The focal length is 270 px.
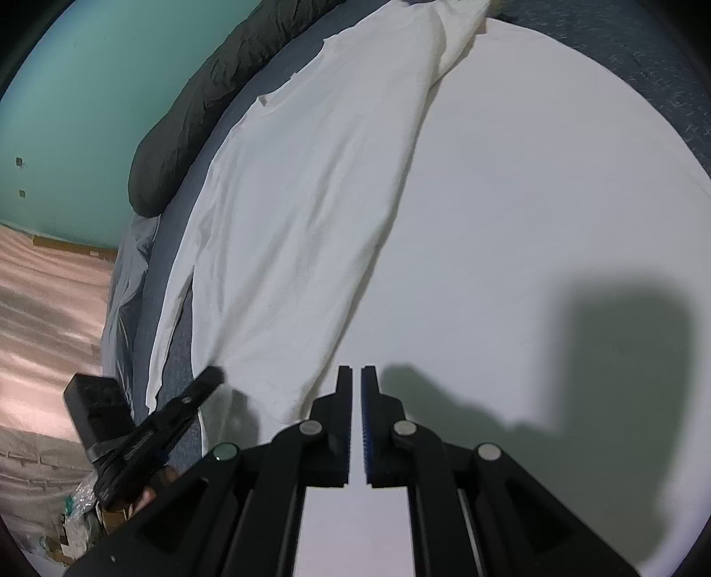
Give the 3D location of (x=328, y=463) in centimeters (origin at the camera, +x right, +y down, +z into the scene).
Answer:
(-0.7, 4.5, 6.7)

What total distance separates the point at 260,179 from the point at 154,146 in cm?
83.6

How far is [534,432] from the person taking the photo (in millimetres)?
84

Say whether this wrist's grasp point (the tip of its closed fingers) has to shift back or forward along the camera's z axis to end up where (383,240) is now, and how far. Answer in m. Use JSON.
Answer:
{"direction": "forward", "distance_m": 0.027}

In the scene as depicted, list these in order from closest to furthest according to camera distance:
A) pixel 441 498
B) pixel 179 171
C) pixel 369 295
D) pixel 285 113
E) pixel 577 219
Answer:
pixel 441 498 < pixel 577 219 < pixel 369 295 < pixel 285 113 < pixel 179 171

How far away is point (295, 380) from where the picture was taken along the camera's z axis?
177 mm

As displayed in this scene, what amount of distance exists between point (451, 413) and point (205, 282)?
12.31 inches

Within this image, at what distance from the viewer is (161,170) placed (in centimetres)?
70.4

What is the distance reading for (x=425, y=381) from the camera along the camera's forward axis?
12.2 cm

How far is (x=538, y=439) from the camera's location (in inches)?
3.20

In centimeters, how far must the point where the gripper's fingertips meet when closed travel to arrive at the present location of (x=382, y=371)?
1.7

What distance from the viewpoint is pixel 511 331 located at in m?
0.099

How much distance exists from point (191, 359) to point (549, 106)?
1.437 ft

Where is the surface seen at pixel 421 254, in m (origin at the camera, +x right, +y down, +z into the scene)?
(0.035, -0.025, 0.137)

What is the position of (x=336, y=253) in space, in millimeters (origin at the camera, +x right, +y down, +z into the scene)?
(-11, -33, 176)

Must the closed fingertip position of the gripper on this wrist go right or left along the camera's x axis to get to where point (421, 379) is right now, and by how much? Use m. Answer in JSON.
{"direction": "right", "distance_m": 0.031}

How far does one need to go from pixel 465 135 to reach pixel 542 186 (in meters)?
0.057

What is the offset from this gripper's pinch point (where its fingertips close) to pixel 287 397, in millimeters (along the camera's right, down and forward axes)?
(-47, 28, 48)

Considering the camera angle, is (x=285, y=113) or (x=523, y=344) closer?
(x=523, y=344)

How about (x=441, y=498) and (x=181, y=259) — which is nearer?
(x=441, y=498)

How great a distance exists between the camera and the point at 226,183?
0.343m

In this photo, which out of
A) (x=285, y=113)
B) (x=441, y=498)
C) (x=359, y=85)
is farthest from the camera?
(x=285, y=113)

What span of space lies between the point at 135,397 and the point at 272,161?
859 millimetres

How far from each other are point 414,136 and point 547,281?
4.80 inches

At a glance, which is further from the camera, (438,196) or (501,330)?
(438,196)

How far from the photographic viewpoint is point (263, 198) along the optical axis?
25.7cm

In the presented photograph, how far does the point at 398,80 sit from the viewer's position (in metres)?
0.162
